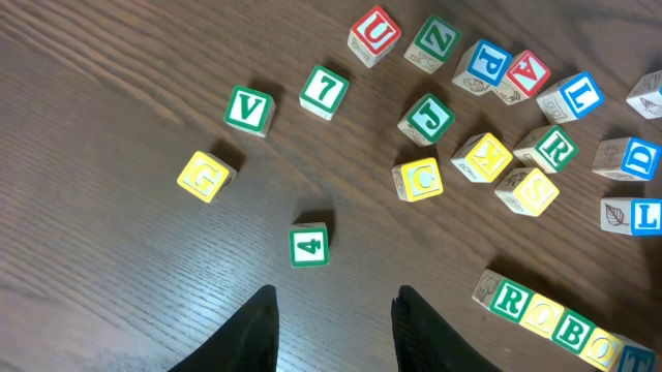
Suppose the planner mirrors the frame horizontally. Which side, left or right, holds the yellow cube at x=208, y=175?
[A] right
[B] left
[A]
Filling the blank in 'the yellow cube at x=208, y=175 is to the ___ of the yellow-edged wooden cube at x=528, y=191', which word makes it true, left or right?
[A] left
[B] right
[A]
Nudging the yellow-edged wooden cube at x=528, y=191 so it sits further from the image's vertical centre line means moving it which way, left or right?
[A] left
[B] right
[B]
